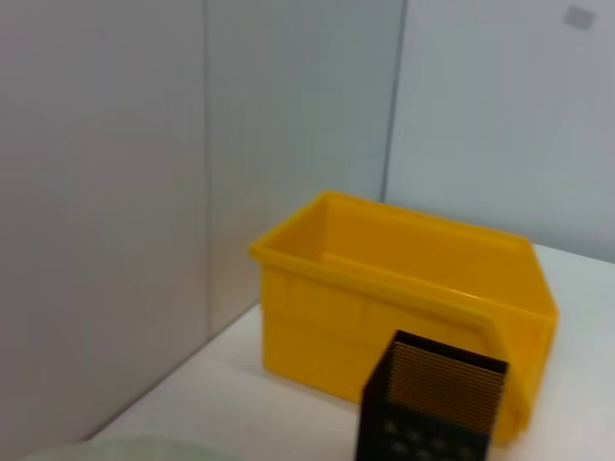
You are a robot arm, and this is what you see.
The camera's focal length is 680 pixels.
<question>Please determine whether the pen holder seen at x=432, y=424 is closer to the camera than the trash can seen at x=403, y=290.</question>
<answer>yes</answer>
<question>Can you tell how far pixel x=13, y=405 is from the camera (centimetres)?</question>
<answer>41.6 centimeters</answer>
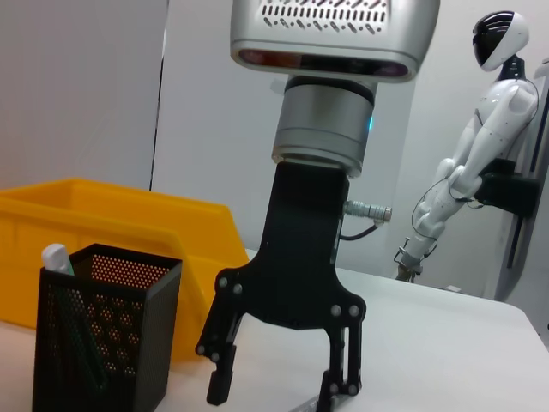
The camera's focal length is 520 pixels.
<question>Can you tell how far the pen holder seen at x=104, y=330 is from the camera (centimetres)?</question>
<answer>33.5 centimeters</answer>
